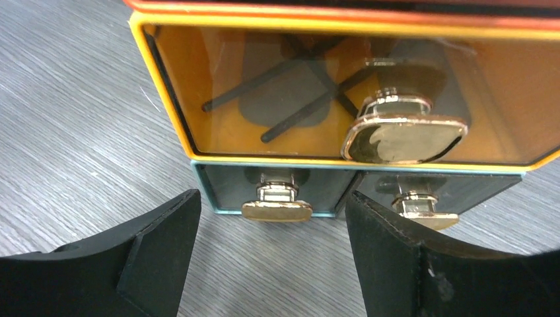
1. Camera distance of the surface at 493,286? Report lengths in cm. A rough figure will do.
About 5 cm
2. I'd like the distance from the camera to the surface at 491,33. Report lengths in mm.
About 74 mm
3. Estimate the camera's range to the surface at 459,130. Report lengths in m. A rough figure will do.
About 0.09 m
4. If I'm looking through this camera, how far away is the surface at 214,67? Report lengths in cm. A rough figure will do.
About 9 cm
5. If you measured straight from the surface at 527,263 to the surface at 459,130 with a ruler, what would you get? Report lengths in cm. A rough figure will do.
About 6 cm
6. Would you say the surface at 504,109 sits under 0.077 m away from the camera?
No
